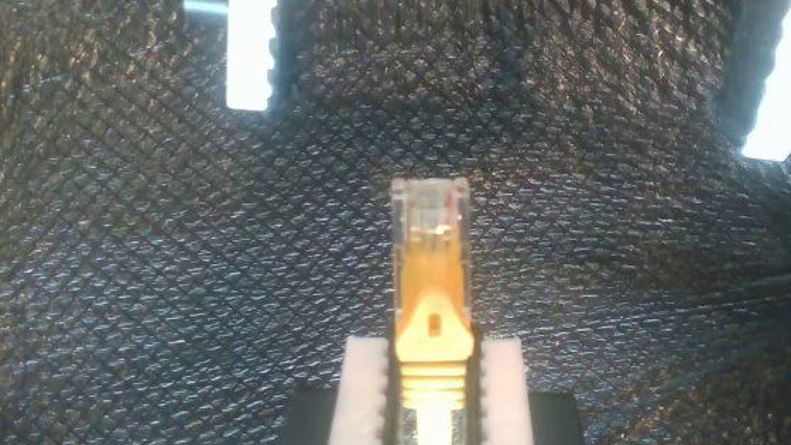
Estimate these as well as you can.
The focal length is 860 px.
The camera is 47.3 centimetres above the work surface.
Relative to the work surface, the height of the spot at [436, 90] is 0.0 centimetres.
